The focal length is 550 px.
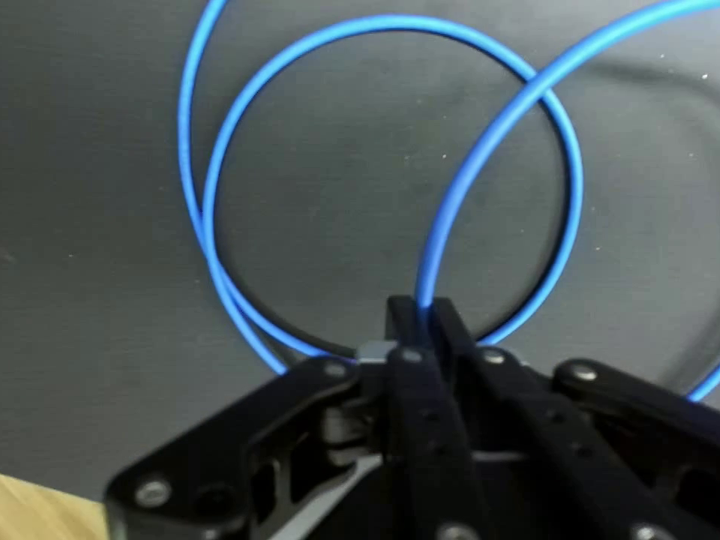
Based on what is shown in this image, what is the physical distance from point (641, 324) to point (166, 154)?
0.28 metres

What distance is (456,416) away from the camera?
99mm

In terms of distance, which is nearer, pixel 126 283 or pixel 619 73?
pixel 619 73

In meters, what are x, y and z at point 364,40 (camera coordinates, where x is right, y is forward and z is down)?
(0.002, 0.268, -0.111)

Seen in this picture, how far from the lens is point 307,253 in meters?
0.31

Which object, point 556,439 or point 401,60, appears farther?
point 401,60

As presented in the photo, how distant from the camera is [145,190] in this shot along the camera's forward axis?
0.30 meters

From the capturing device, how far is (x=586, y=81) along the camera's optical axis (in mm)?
269

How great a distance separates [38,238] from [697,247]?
369 mm

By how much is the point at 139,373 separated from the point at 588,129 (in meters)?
0.30

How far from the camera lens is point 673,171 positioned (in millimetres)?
283

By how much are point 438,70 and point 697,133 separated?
127mm

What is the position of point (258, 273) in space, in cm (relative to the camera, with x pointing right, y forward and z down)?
(-6.0, 31.9, 0.2)

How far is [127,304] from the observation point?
0.33m

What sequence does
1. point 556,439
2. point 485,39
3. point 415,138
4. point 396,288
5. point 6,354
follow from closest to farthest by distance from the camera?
point 556,439, point 485,39, point 415,138, point 396,288, point 6,354

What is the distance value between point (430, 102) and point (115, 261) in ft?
0.67

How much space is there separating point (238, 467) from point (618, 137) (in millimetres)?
257

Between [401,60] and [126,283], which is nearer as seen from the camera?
[401,60]

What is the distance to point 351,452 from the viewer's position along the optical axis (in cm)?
12.4

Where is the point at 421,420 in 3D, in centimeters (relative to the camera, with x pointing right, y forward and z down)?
(1.1, 9.7, 2.6)

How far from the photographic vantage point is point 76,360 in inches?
13.84

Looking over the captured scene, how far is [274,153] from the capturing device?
0.29 meters

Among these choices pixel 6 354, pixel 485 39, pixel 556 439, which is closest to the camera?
pixel 556 439
